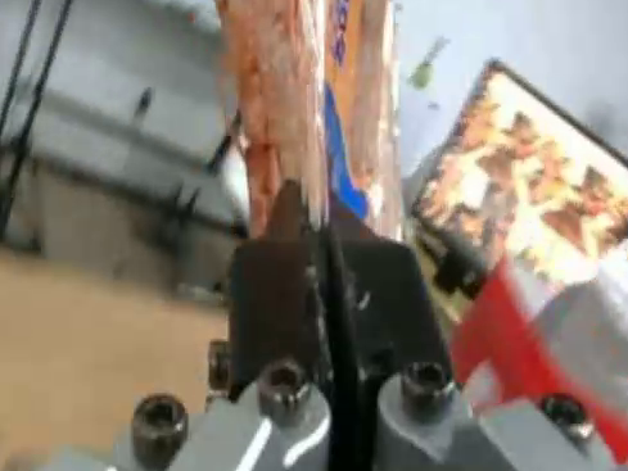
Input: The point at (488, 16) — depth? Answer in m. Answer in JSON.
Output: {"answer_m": 3.95}
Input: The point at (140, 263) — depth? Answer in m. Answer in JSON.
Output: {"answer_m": 2.79}
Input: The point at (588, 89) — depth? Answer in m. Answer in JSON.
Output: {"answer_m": 4.60}
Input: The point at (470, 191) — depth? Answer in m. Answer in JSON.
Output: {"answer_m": 1.64}
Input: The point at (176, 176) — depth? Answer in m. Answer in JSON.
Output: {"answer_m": 3.33}
